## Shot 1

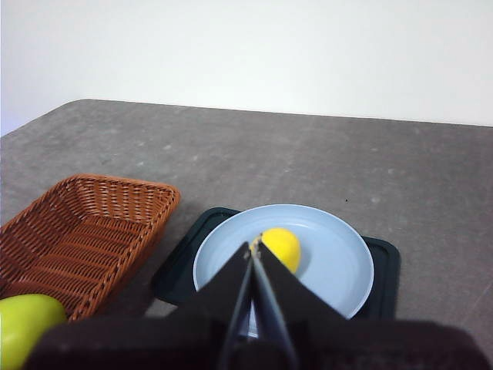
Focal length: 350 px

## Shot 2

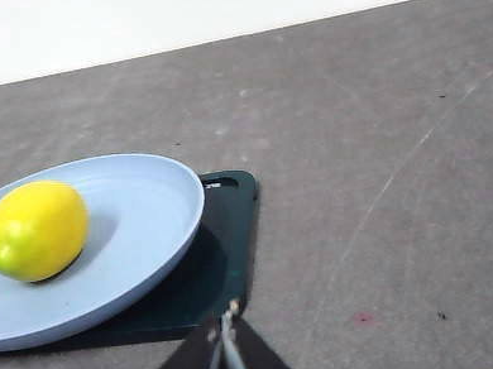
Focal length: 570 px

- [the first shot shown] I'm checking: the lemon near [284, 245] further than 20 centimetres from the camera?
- Yep.
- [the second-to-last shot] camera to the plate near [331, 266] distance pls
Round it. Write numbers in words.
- Forty centimetres.
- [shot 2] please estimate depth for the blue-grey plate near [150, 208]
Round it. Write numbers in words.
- Thirty-nine centimetres.
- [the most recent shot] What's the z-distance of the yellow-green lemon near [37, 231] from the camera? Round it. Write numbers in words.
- Thirty-two centimetres.
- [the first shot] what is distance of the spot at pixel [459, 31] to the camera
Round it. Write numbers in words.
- Fifty-nine centimetres.
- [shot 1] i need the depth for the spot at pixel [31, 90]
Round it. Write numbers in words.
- One hundred three centimetres.
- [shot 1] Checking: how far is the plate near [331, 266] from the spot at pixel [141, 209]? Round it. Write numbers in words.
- Twenty-seven centimetres.
